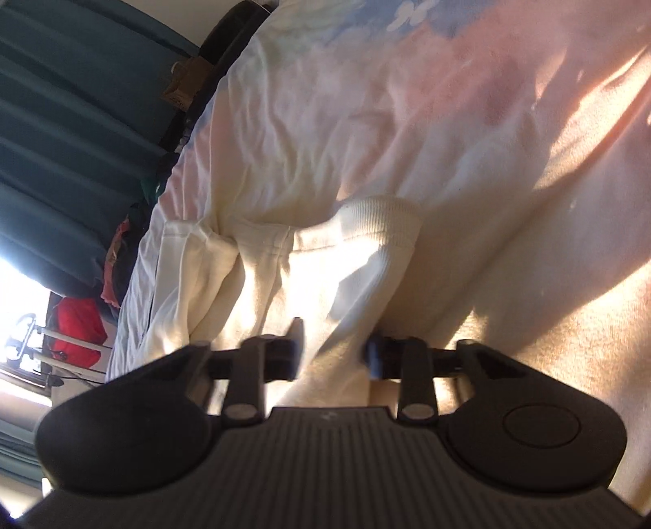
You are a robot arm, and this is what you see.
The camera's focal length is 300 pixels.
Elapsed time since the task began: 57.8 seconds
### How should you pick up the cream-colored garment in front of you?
Pinch a raised fold of it gently between the fingers and lift slowly, so the fabric underneath isn't grabbed too.

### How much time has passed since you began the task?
57.8 seconds

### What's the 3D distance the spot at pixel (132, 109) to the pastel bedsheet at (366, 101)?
A string stretched from the spot at pixel (132, 109) to the pastel bedsheet at (366, 101) would measure 166 centimetres.

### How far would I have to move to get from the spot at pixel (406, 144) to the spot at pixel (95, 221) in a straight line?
In the real scene, the spot at pixel (406, 144) and the spot at pixel (95, 221) are separated by 166 centimetres, point to point.

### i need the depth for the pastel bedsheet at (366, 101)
The camera depth at the pastel bedsheet at (366, 101) is 23 centimetres.

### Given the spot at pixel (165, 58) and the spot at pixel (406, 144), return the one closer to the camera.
Between the spot at pixel (165, 58) and the spot at pixel (406, 144), the lens is nearest to the spot at pixel (406, 144).

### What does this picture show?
A black two-fingered gripper is reaching toward a cream piece of ribbed-edge clothing lying on a pastel-colored sheet.

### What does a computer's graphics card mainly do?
It processes and renders the images that are shown on the display.

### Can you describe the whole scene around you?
A dark gripper is at the bottom of the view, over a cream garment on a wrinkled sheet in soft pink, white and blue tones. Patches of sunlight fall across the fabric. On the left are blue-green curtains, a bright opening and a red item near some white bars.

